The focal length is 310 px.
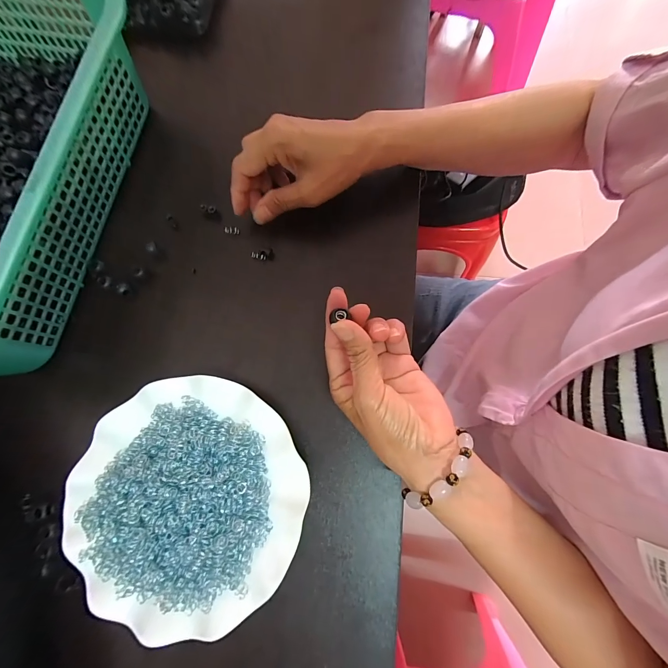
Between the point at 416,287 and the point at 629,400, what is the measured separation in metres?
0.336

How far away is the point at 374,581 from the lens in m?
0.247

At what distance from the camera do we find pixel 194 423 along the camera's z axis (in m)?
0.258

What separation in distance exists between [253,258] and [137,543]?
252 mm

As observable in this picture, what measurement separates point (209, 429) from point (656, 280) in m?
0.315

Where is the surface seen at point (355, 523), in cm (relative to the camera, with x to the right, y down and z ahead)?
(1.7, 15.4, 25.5)

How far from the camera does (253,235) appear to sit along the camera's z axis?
12.68 inches

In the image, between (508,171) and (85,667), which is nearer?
(85,667)

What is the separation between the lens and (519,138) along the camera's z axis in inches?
11.34

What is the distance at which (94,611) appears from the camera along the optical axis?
229 millimetres

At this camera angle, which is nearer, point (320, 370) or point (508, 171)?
point (320, 370)

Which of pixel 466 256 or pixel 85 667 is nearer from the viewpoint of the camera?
pixel 85 667

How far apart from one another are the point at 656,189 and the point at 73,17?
0.518 meters

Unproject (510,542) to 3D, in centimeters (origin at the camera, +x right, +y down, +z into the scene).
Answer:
(12.0, 14.2, 21.4)

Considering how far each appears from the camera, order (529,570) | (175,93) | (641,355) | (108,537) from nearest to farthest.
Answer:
(641,355)
(529,570)
(108,537)
(175,93)

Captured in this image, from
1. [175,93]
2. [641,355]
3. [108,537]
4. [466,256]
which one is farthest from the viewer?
[466,256]

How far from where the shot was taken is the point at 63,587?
248mm

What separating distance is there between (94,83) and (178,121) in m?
0.238

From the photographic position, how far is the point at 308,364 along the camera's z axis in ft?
0.962

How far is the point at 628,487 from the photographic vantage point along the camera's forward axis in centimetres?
16.1

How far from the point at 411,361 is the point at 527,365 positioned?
122 millimetres

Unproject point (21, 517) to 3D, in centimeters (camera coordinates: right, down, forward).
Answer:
(-26.0, 15.3, 26.1)

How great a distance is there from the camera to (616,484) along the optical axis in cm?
16.6
